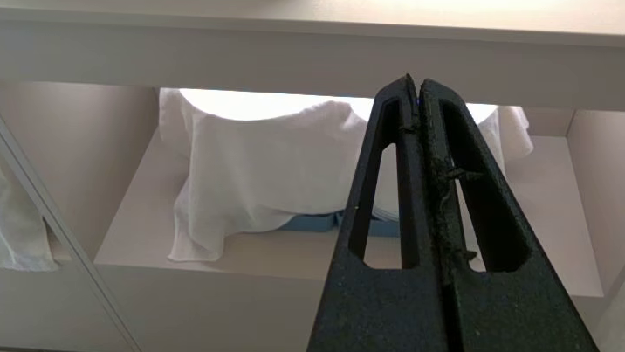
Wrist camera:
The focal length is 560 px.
The point at (607, 272) has a depth from the camera of 0.840 m.
In camera coordinates, the point at (341, 141) has a depth of 0.808 m.
In the comparison between the point at (228, 75) and the point at (575, 40), the closer to the camera is the point at (575, 40).
Relative to the camera, the point at (90, 241) sits at a depth of 0.953 m.
Measured from the camera, the point at (224, 196) is 0.906 m away.
